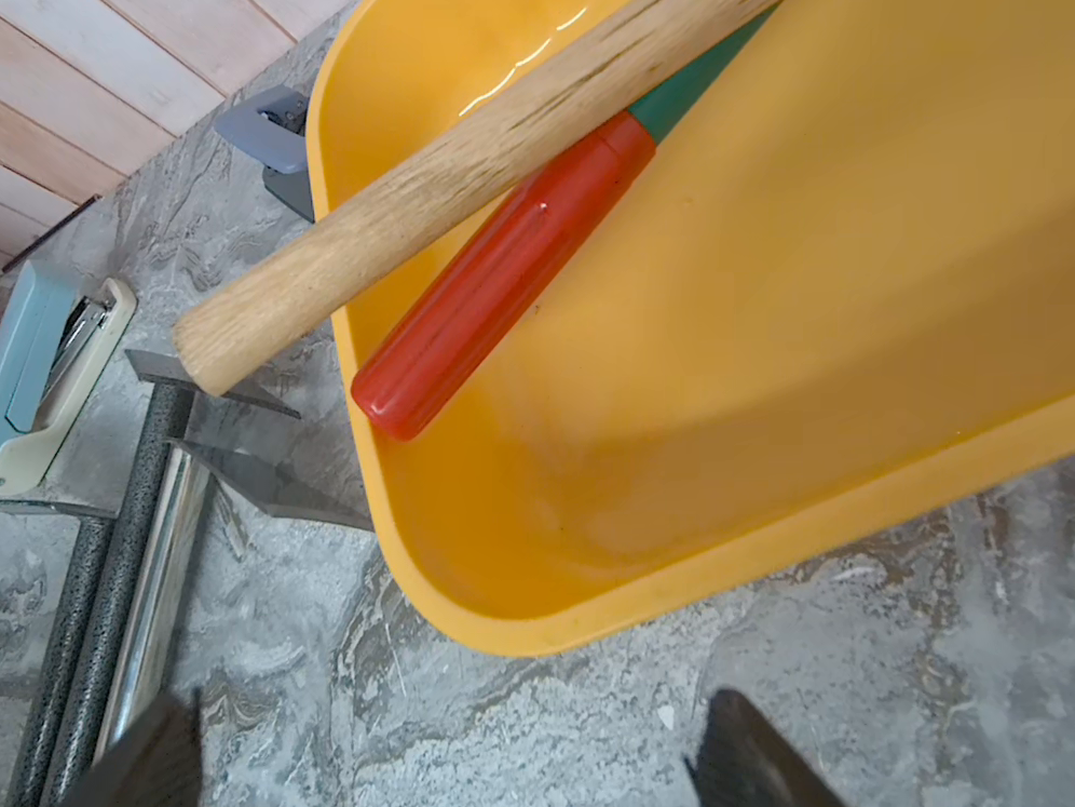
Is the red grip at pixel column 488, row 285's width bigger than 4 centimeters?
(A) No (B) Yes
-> A
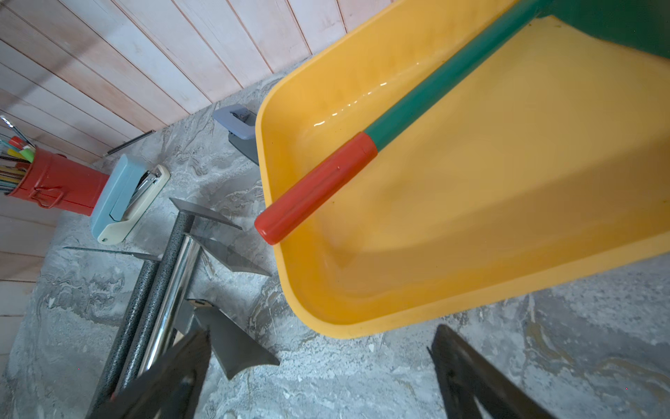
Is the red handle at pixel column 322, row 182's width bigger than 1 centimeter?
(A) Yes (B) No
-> A
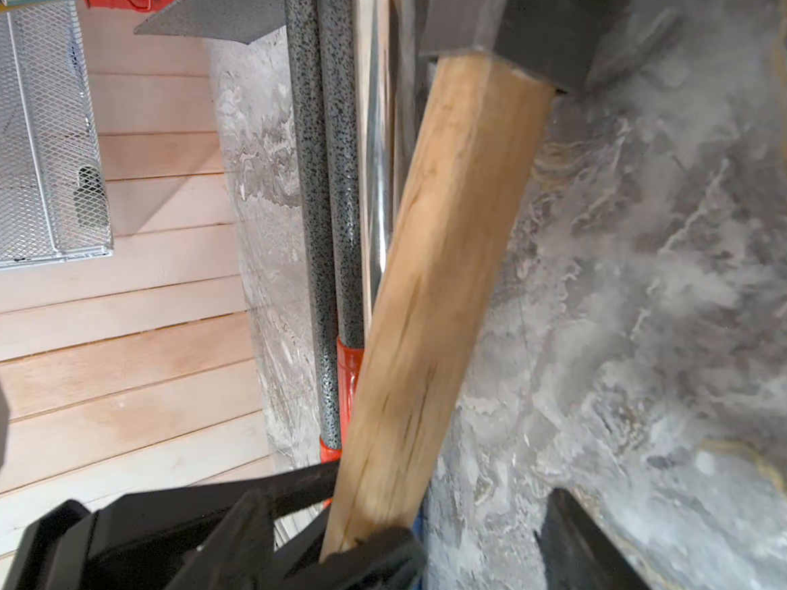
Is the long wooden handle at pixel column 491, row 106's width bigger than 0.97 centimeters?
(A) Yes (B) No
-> A
